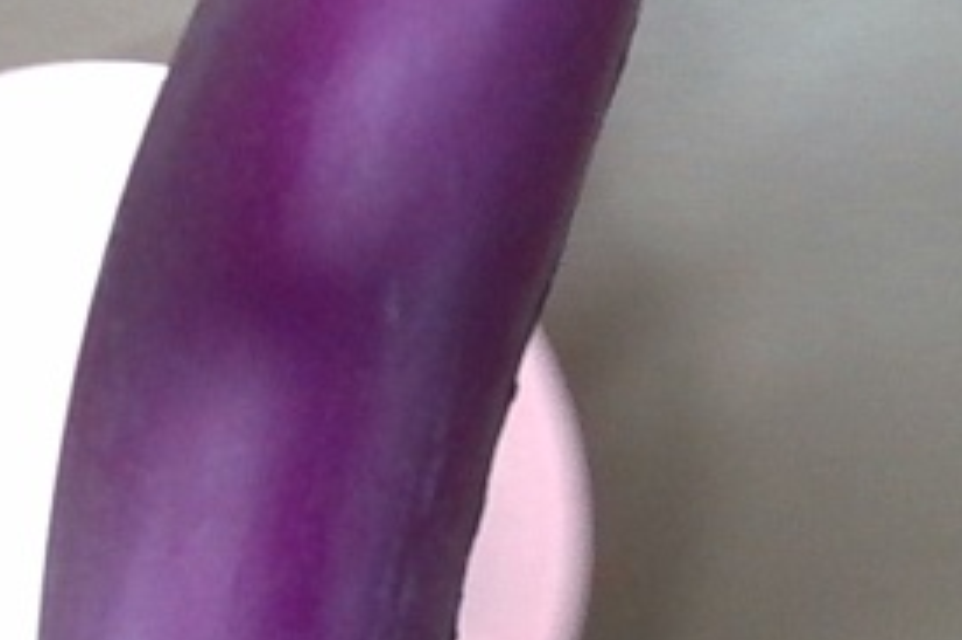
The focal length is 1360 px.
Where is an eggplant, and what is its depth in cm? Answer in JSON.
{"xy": [355, 180], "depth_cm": 9.8}
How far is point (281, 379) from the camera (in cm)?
10.0
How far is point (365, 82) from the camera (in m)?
0.10
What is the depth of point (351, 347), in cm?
10.0
